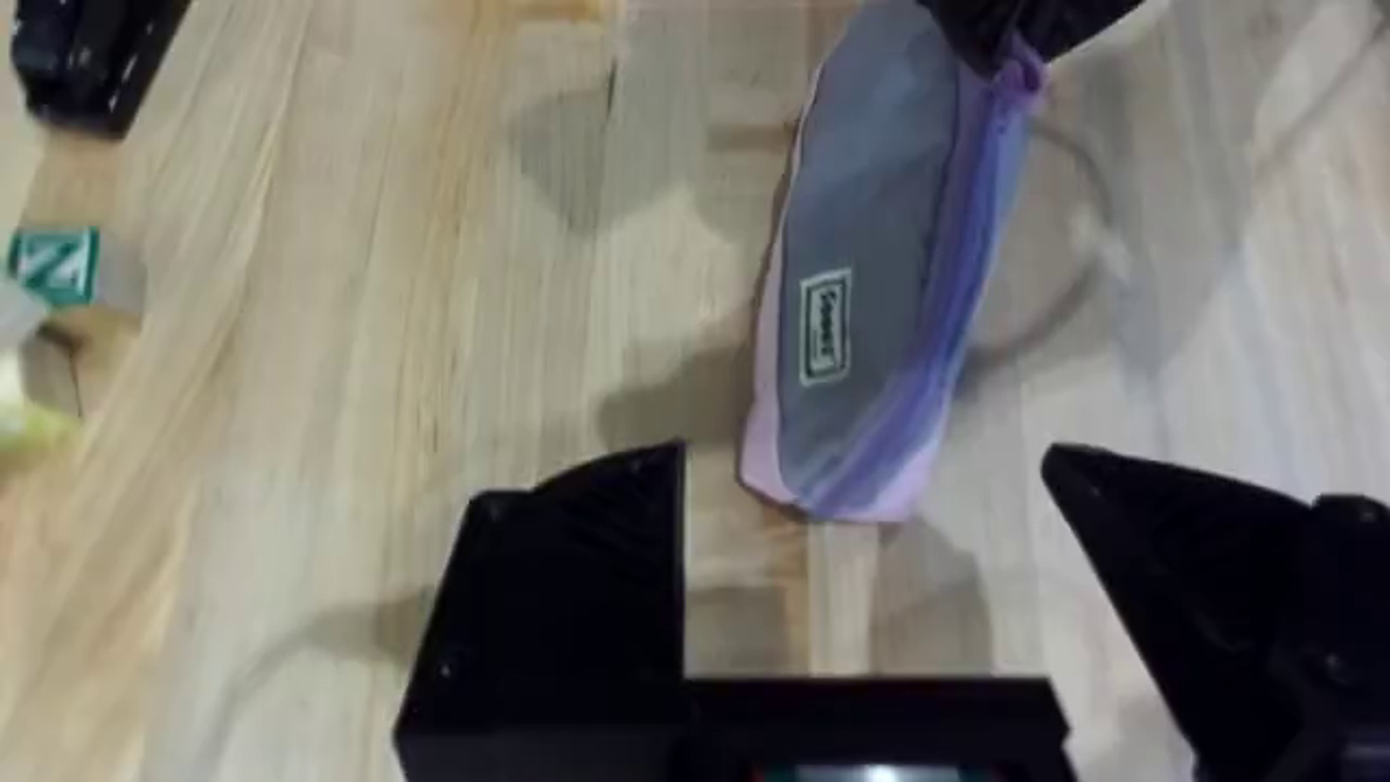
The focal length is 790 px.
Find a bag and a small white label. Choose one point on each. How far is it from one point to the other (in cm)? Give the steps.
Bag: at (915, 127), depth ≈ 26.3 cm
Small white label: at (828, 285), depth ≈ 27.7 cm
Offset in the image plane ≈ 5.7 cm
Depth offset = 27.7 − 26.3 = 1.4 cm
Straight-line distance = √(offset in the image plane² + depth offset²) = √(5.7² + 1.4²) = 5.9 cm
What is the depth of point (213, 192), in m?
0.327
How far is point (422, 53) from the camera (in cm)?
35.6
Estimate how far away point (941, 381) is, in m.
0.239
